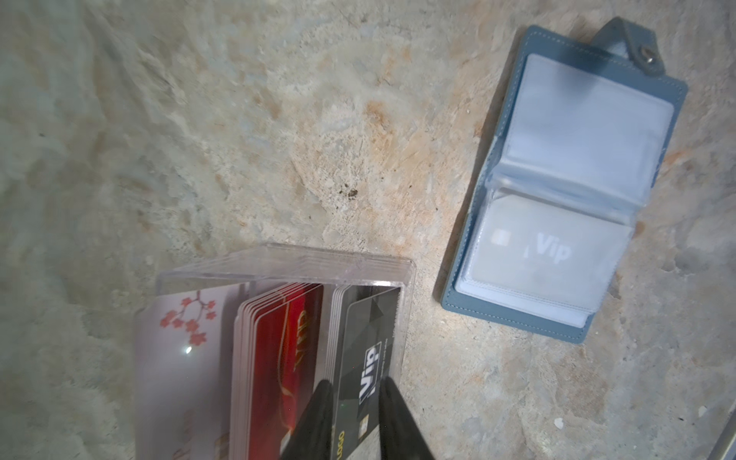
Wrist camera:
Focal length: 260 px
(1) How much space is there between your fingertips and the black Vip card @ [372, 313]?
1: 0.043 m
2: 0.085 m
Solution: 1
